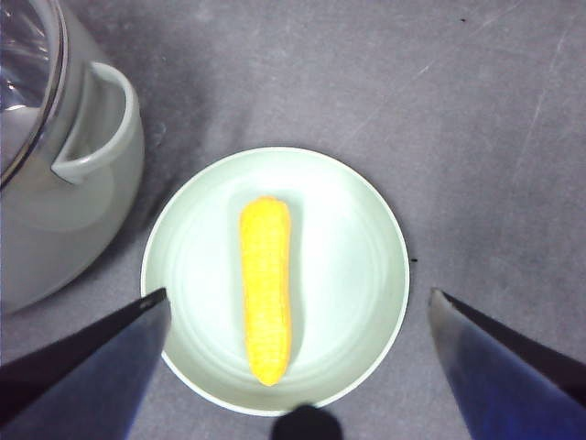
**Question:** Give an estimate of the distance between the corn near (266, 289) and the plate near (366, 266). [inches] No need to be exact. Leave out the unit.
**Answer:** 3

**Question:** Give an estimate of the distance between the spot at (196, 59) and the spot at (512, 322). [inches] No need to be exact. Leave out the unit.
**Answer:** 14

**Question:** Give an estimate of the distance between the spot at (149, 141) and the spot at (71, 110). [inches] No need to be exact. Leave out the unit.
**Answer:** 5

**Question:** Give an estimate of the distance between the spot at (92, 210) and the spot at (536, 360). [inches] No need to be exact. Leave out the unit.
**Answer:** 11

